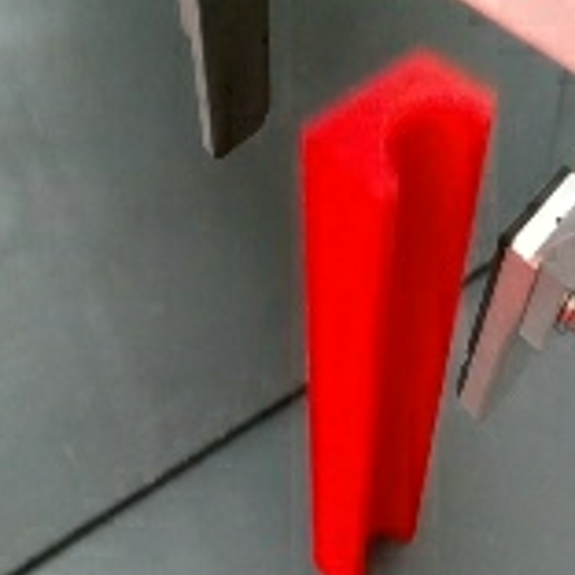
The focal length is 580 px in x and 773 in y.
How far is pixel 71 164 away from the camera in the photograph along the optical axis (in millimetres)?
234

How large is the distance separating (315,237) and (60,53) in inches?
5.94

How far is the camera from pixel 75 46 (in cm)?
23.5

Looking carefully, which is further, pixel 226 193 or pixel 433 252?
pixel 226 193

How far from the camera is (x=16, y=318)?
22.6 centimetres

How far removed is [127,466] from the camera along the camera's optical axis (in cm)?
23.8

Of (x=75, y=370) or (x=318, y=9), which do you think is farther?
(x=318, y=9)

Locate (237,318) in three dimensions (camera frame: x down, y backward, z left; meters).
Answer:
(0.011, -0.256, 0.022)

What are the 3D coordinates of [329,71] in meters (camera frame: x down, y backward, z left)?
(-0.074, -0.273, -0.020)

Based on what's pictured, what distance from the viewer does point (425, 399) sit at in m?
0.179

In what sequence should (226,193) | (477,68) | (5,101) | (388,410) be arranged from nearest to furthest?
(388,410) < (5,101) < (226,193) < (477,68)

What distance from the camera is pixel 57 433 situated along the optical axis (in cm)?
23.0

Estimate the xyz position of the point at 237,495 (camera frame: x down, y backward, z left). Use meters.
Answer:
(0.067, -0.245, 0.021)

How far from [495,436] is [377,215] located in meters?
0.172

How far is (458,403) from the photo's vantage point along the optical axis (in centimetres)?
26.5

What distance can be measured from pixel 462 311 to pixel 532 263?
19.9 cm

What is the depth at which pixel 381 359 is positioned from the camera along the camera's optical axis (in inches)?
5.52

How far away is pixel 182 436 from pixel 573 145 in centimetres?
23.7

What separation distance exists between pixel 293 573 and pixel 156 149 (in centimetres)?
14.2

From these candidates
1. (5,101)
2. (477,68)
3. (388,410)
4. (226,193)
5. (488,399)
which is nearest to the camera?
(488,399)

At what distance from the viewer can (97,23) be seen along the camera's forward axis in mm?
238
